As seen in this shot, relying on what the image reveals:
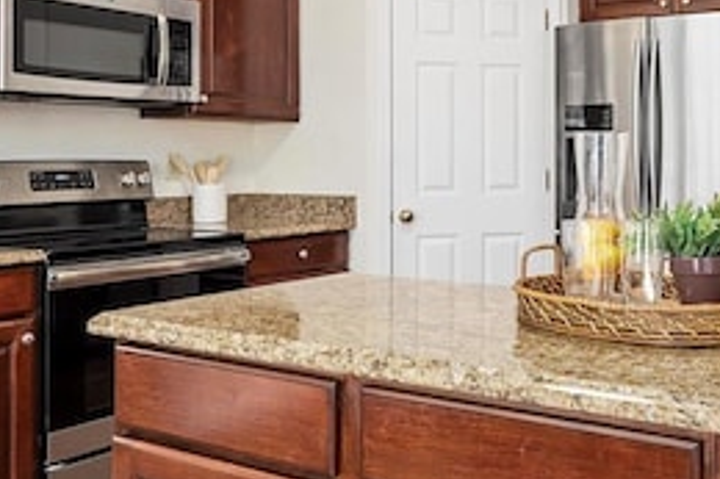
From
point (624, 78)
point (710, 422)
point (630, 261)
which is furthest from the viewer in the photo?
point (624, 78)

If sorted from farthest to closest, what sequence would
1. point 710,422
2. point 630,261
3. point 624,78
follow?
point 624,78
point 630,261
point 710,422

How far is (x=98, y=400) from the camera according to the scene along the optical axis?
125 inches

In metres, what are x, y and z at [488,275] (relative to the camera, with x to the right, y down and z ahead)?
(0.58, 0.16, 4.06)

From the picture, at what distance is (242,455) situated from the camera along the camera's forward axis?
4.70 feet

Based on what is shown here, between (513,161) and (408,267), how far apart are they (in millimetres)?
660

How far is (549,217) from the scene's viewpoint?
406 cm

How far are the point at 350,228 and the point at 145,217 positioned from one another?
0.82 m

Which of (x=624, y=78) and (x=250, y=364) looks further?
(x=624, y=78)

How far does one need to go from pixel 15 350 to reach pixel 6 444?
268 mm

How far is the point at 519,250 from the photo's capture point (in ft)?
13.4

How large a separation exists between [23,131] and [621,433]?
3.01 m

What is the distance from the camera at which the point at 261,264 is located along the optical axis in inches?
146

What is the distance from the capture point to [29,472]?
3018 mm

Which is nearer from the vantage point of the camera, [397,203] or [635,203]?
[635,203]

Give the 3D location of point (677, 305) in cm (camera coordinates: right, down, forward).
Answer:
(43, 9, 121)

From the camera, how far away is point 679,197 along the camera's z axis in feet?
11.1

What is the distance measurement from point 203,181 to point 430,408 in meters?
3.02

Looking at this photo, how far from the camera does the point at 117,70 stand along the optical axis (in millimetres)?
3423

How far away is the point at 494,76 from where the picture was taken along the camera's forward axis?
13.1 ft

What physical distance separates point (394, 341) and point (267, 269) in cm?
247

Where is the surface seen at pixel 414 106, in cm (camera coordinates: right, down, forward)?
(24, -57, 394)

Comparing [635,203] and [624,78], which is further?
[624,78]
